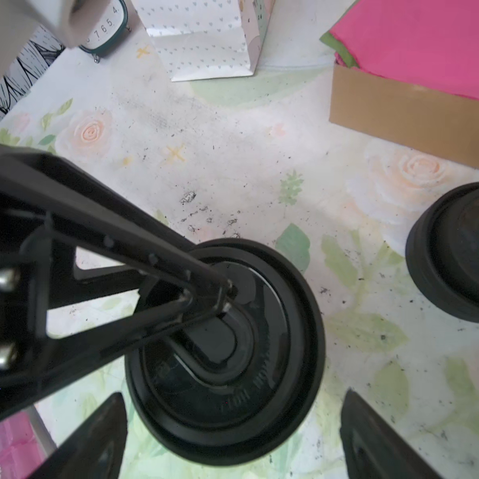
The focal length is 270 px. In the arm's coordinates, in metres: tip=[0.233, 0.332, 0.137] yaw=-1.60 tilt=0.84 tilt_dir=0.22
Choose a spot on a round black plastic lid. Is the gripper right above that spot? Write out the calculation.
Round black plastic lid: pixel (275, 332)
Going straight down, the gripper lands at: (238, 401)
Error right in the image ≈ 0.015 m
Error up in the image ≈ 0.023 m
Image right, in the arm's axes = (cos(yaw), sin(yaw)) = (cos(-1.60), sin(-1.60)) = (-0.029, -1.000)
Image up, in the arm's axes = (-sin(yaw), cos(yaw)) = (1.000, -0.029)
Move = error right × image right + error up × image up = 0.015 × (-0.029, -1.000) + 0.023 × (1.000, -0.029) = (0.023, -0.016) m
New position = tip + move = (0.233, 0.332) + (0.023, -0.016) = (0.256, 0.316) m
Distance to move = √(0.023² + (-0.016)²) = 0.028 m
Lined up (within 0.02 m)? 0.028 ≥ 0.02, so no
